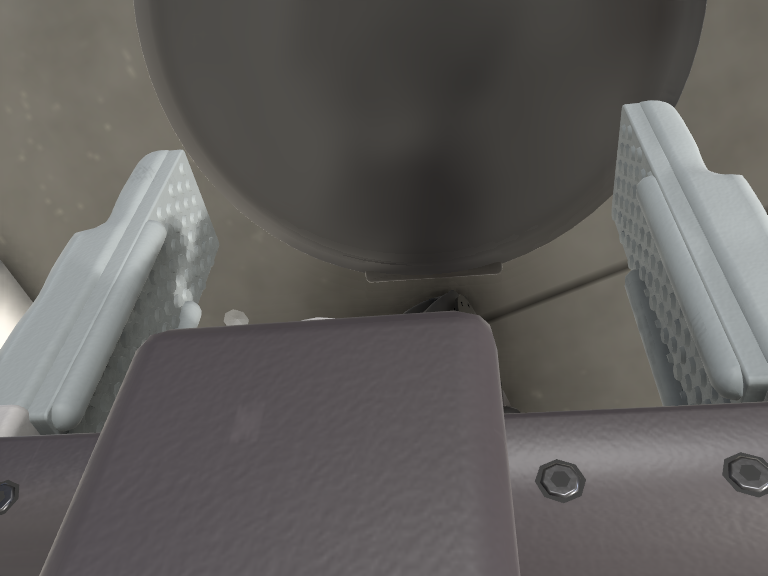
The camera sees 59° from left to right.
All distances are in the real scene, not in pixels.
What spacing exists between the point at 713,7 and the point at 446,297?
13.91 inches

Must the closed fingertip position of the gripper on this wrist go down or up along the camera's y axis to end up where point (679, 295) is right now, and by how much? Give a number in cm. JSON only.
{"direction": "down", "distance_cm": 2.6}

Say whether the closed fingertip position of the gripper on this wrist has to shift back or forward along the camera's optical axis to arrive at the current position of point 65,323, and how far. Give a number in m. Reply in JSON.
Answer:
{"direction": "back", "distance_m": 0.045}

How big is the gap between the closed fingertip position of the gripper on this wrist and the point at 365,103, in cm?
13.8

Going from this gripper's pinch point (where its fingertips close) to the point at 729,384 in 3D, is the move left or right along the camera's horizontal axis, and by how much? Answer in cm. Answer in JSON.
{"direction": "right", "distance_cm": 4.0}

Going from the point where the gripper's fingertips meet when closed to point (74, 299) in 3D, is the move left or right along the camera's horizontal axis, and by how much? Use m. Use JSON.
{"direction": "left", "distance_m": 0.057}

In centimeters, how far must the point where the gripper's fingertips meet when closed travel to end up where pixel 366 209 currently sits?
15.8

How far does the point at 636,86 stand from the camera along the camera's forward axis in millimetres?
282

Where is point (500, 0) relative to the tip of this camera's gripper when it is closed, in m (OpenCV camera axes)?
(0.041, -0.086, 0.105)

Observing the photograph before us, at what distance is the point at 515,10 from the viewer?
0.263 m

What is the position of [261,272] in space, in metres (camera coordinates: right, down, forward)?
(-0.137, -0.017, 0.761)

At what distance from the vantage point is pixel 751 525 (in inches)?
2.43

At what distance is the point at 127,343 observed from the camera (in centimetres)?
12.1

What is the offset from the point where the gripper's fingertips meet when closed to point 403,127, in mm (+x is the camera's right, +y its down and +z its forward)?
(4, -43, 130)

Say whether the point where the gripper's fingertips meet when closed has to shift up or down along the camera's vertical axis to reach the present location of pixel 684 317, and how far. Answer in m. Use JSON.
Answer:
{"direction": "down", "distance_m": 0.029}

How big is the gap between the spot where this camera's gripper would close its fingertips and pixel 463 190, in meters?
0.151

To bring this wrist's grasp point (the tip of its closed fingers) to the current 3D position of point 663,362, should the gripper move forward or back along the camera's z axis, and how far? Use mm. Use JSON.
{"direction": "back", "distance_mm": 38}

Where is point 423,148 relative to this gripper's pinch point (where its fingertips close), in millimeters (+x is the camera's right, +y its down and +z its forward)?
(13, -35, 134)

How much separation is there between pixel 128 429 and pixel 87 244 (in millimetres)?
86

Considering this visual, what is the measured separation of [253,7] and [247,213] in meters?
0.102
